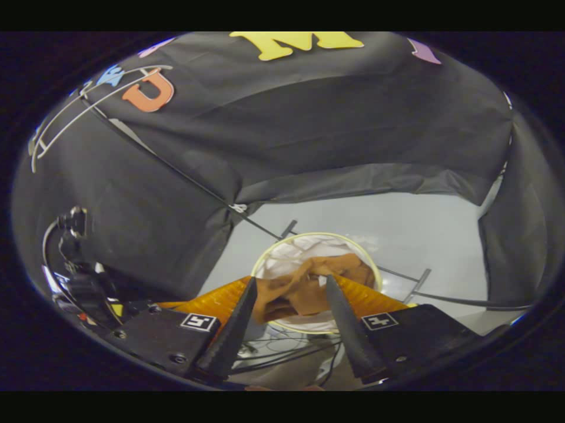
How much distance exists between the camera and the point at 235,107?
1.972ft

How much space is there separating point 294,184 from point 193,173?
0.591 m

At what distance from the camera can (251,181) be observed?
3.727ft

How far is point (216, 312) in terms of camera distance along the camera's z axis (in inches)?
3.39

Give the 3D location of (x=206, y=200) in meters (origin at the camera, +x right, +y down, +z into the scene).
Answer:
(-0.529, -0.095, 1.168)

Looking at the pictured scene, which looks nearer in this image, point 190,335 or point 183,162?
point 190,335

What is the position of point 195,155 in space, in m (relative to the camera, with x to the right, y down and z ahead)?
(-0.450, -0.340, 0.796)

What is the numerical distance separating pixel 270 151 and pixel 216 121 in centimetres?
34.9

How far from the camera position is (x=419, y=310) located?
0.058m

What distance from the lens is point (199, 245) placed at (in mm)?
1371

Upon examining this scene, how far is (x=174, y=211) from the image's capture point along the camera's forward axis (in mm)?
1073

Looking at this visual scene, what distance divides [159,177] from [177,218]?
0.456 metres

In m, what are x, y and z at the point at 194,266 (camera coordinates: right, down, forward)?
(-0.775, 0.523, 1.339)

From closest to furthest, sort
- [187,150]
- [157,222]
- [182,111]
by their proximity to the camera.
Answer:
[182,111] < [187,150] < [157,222]

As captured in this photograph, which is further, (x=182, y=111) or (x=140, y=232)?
(x=140, y=232)

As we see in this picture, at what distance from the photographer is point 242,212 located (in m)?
1.193

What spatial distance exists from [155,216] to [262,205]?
30.74 inches

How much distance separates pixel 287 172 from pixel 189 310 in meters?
1.012

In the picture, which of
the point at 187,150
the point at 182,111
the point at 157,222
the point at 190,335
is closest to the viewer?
the point at 190,335

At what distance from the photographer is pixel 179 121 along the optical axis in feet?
1.805

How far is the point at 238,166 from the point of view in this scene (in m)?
1.008

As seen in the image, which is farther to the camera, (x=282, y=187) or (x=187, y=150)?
(x=282, y=187)

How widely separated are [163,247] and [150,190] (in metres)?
0.551
